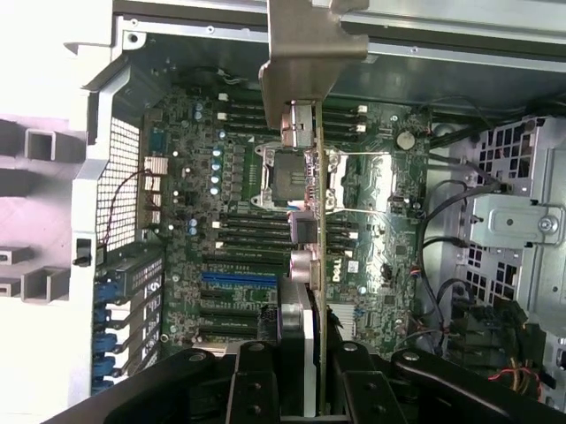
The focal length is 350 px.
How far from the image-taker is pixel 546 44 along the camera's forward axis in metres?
0.24

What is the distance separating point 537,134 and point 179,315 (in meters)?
0.41

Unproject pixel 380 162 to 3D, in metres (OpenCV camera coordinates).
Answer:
(0.108, -0.058, 0.382)

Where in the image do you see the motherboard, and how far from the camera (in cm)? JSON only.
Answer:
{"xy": [230, 230], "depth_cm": 38.6}

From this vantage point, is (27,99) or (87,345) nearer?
(87,345)

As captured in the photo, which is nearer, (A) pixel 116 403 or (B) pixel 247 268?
(A) pixel 116 403

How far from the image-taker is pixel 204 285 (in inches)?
15.48

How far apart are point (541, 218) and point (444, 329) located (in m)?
0.15

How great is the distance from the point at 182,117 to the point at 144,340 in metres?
0.24

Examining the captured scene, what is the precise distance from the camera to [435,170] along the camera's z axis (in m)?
0.40

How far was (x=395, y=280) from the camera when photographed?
40.0 cm

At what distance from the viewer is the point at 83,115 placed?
0.801ft

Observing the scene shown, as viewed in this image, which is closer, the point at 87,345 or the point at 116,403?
the point at 116,403

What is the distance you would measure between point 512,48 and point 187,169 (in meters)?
0.30

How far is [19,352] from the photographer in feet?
1.34

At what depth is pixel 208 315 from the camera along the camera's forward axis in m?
0.39

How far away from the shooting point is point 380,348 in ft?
1.33

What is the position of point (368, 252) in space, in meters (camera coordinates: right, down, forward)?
(0.098, 0.041, 0.396)
